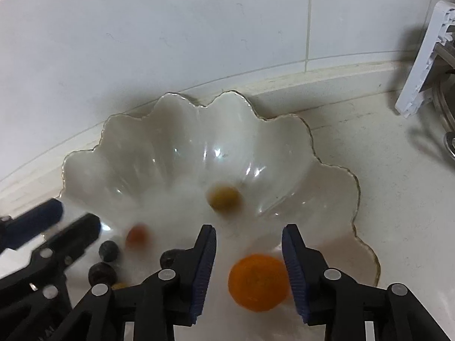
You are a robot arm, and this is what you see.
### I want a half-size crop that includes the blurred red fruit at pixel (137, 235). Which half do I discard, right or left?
Right

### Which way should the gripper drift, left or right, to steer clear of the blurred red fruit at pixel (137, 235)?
Right

